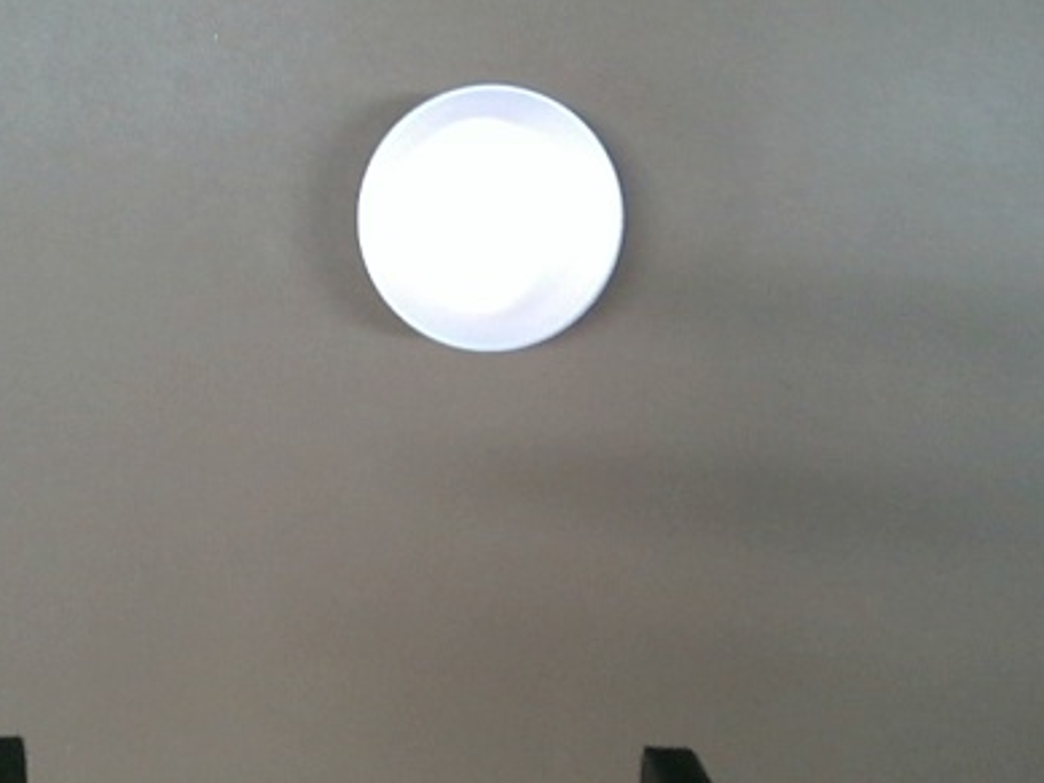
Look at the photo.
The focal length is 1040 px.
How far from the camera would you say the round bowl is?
~0.509 m
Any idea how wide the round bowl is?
~0.124 m
